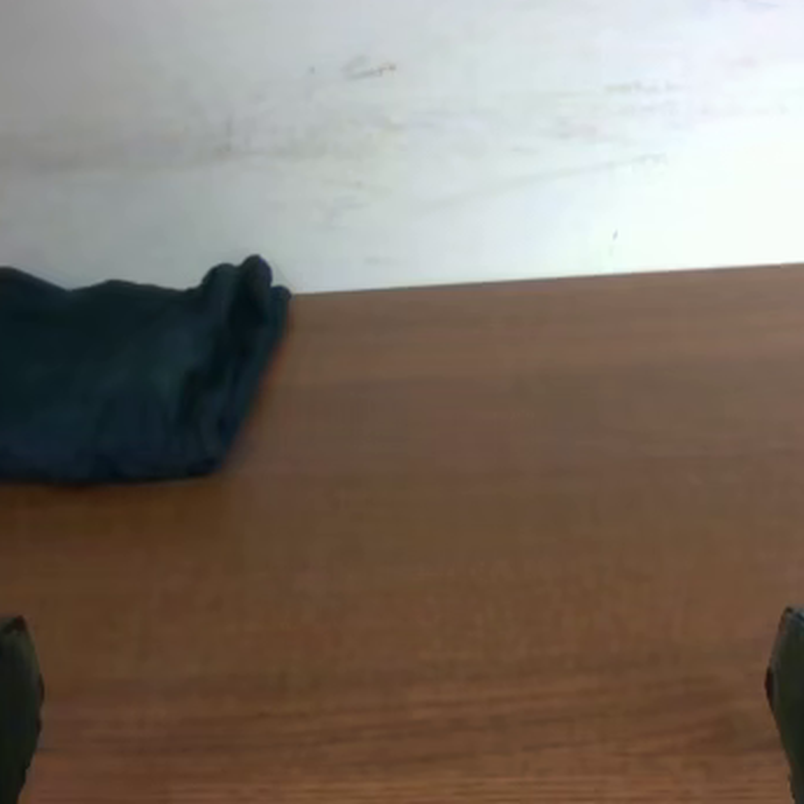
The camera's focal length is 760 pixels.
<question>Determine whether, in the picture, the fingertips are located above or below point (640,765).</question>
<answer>above</answer>
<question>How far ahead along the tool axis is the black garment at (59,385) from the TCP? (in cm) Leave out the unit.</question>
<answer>36.1</answer>
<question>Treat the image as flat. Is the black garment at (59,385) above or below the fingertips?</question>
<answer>above</answer>
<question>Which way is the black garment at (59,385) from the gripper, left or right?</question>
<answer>left</answer>
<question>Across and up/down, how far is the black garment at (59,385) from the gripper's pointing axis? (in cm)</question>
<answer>22.5 left, 14.0 down</answer>
